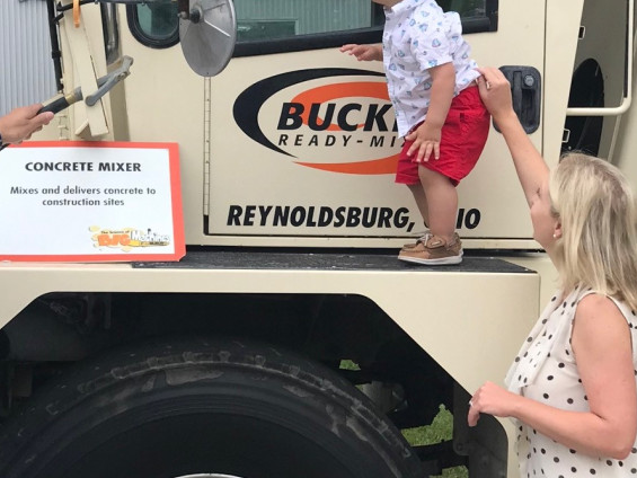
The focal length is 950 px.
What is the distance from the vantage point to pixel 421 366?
10.7ft

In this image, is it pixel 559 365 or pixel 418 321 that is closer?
pixel 559 365

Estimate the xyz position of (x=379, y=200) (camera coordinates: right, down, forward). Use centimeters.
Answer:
(19, -12, 292)

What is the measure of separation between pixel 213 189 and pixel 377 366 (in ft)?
3.05

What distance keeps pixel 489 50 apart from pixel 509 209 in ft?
1.61

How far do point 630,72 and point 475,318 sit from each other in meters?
0.98

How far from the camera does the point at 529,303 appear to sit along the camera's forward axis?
265 cm

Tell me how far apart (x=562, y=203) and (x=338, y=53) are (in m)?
0.96

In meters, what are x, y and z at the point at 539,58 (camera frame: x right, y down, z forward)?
(0.67, -0.55, 2.87)

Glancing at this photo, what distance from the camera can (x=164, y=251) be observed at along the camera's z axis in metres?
2.68

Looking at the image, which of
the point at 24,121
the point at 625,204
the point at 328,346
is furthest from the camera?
the point at 328,346

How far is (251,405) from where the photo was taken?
2.59 meters

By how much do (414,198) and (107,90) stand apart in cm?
97

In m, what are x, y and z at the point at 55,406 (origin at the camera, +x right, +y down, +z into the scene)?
(-0.71, 0.45, 2.58)

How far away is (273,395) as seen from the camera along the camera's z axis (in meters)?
2.61

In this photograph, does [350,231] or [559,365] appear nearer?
[559,365]

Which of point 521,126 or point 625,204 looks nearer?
point 625,204

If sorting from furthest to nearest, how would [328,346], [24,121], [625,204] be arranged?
1. [328,346]
2. [24,121]
3. [625,204]

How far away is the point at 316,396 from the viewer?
8.68 ft

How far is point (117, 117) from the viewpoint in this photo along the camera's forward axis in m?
2.87

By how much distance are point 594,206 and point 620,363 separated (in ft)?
1.13

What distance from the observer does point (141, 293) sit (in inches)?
110

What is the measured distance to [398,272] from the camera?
2614 millimetres
